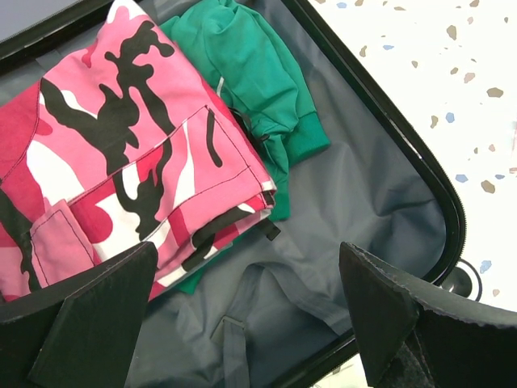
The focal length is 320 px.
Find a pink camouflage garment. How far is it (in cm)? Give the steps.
Position in the image: (121, 162)
Edge pixels: (23, 91), (181, 281)
Size in pixels = √((181 - 23)² + (281 - 91)²) = 247 px
Real size ≈ 24.4 cm
Distance = focal length × real size / size in pixels = 320 × 24.4 / 247 = 31.6 cm
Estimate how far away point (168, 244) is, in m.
0.259
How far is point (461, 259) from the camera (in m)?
0.320
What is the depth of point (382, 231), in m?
0.335
